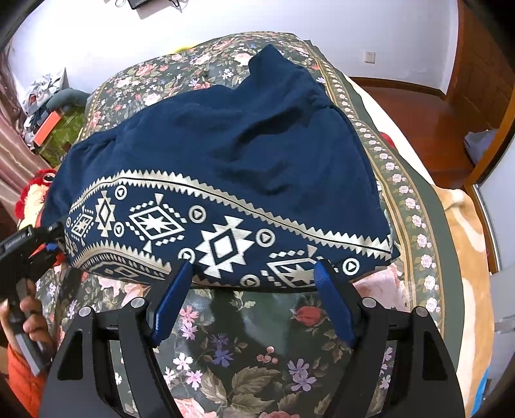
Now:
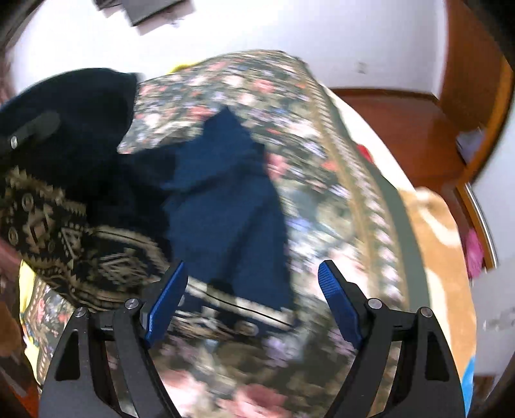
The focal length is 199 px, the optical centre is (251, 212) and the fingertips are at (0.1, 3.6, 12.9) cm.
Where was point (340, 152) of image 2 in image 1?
[364, 136]
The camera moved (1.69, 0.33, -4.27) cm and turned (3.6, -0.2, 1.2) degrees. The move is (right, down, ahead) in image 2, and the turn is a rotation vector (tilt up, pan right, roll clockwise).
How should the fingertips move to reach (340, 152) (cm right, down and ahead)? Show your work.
Same point in image 1: (364, 136)
Lens distortion: too large to triangulate
Depth ≈ 26.6 cm
Right of the camera ≈ 13.4 cm
Down from the camera ≈ -8.9 cm
From the fingertips = (right, down, depth) - fingertips = (13.4, -8.9, 26.6) - (0.1, 3.6, 12.9) = (13.3, -12.5, 13.7) cm
Is that point where the fingertips would close? no
